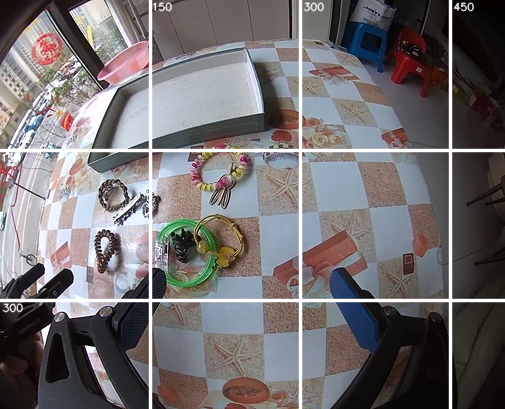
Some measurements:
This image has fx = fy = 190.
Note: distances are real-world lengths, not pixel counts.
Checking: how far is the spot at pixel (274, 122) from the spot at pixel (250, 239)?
165 millimeters

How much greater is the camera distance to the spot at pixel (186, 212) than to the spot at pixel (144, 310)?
147 millimeters

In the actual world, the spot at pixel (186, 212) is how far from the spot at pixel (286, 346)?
191 millimeters

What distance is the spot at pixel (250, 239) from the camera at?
207 millimeters

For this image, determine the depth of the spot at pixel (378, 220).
193 millimeters

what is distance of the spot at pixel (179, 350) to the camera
176 millimeters

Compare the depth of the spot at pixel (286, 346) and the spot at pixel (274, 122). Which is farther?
The spot at pixel (274, 122)

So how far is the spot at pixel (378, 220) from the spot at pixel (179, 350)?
282 millimeters

